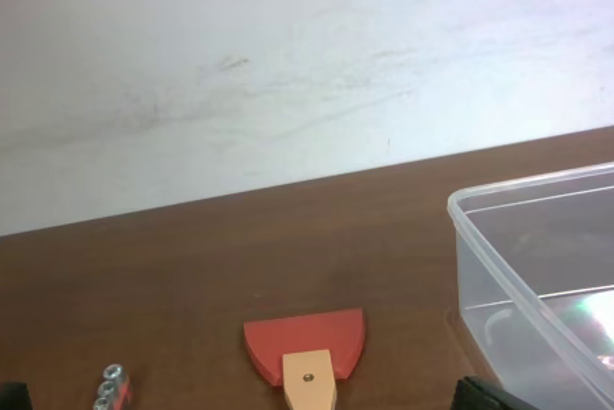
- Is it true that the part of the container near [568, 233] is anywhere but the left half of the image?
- Yes.
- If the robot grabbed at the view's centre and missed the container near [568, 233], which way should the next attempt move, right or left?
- Right.
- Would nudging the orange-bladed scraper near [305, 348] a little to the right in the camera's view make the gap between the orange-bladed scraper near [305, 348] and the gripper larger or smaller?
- Larger.
